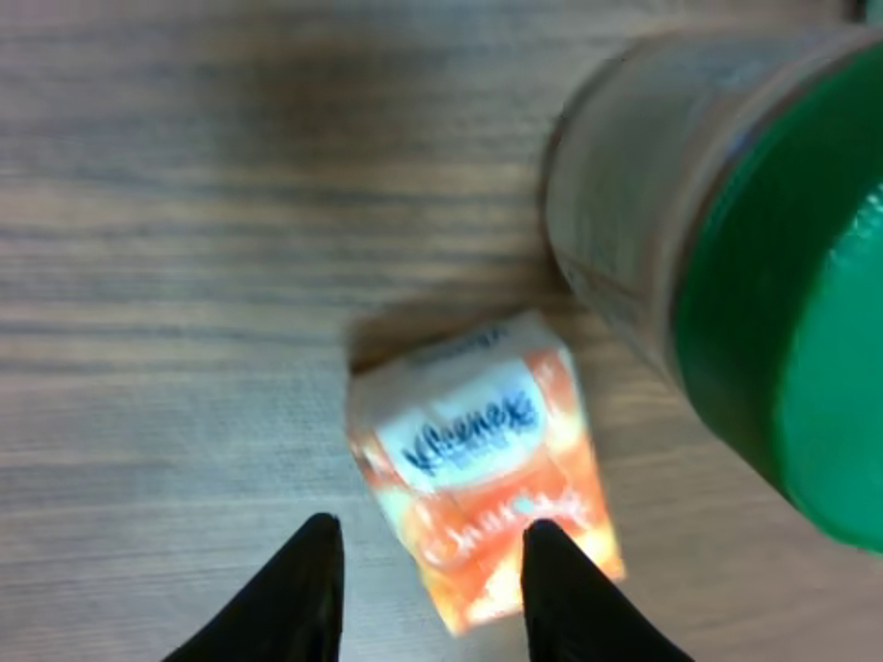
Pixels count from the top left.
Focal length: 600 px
[request] Would the orange snack packet near (x=468, y=429) have to move leftward in the image to sit directly above or below the green-lidded can near (x=790, y=194)?
[reply] no
[request] If air were blown at the green-lidded can near (x=790, y=194) from the photo's middle outward, which way would the green-lidded can near (x=790, y=194) be pushed, right or left?
[reply] right
[request] Were the two exactly the same model, which would appear bigger in this gripper's view, the orange snack packet near (x=468, y=429) or the green-lidded can near (x=790, y=194)?
[reply] the green-lidded can
[request] Adding atmospheric haze in post, where far objects fade toward gray, which of the green-lidded can near (x=790, y=194) or the orange snack packet near (x=468, y=429) would keep more of its original color?
[reply] the green-lidded can
